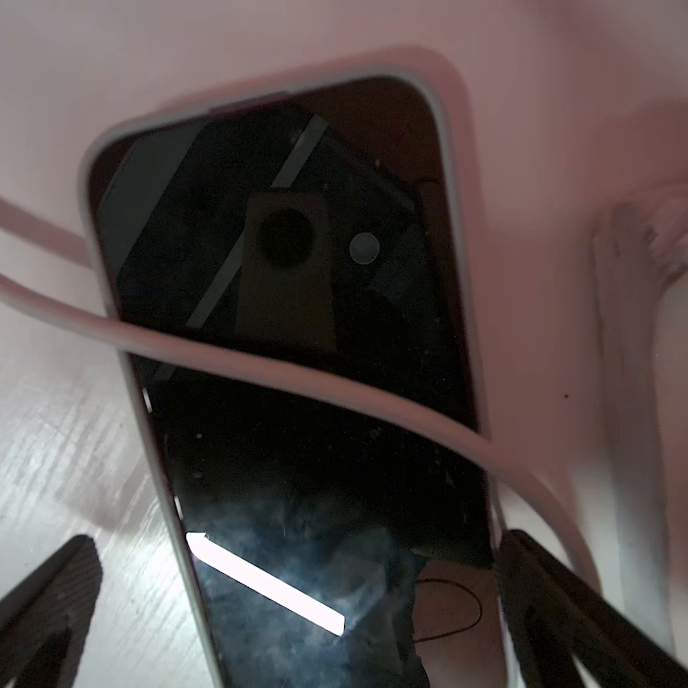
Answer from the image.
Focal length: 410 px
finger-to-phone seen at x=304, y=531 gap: 0.7 cm
